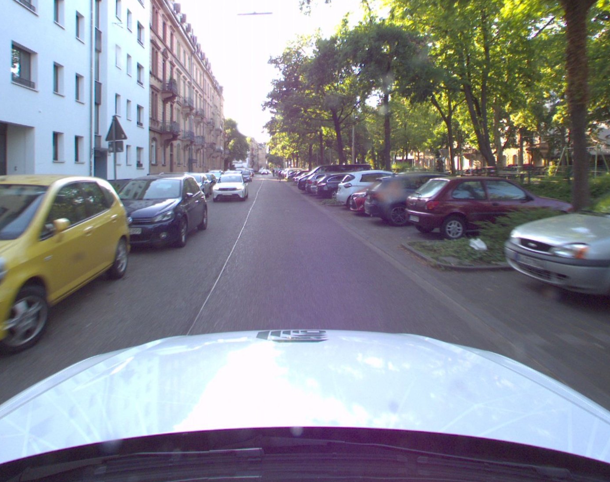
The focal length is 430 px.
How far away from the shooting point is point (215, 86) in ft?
227

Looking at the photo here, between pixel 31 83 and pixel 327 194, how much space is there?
14.1m

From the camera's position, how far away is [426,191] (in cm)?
998

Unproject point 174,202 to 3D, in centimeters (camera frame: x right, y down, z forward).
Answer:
(-271, -79, 869)

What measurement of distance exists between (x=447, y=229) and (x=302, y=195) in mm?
18850

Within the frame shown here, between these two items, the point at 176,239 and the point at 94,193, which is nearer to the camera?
the point at 94,193

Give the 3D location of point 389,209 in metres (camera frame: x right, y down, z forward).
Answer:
(2.35, -0.89, 12.04)

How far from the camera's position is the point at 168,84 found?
1399 inches

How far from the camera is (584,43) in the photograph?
743cm

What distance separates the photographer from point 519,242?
5687 millimetres

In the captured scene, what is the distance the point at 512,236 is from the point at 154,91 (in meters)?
33.2

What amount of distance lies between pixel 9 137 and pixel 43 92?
7.21 feet

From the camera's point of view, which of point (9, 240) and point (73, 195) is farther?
point (73, 195)

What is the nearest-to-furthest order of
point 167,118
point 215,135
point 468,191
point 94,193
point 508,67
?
point 94,193 → point 468,191 → point 508,67 → point 167,118 → point 215,135

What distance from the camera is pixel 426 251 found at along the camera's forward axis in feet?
26.5

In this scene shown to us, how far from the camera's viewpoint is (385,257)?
789 cm

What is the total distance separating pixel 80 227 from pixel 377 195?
8728 mm

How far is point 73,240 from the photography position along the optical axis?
4593mm

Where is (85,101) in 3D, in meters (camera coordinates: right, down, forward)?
(-11.08, -6.90, 20.12)

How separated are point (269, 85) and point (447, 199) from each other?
25.5 meters

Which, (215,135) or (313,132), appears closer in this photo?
(313,132)

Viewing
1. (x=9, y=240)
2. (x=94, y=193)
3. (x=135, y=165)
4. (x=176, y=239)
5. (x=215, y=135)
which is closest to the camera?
(x=9, y=240)

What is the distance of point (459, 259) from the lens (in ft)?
23.0
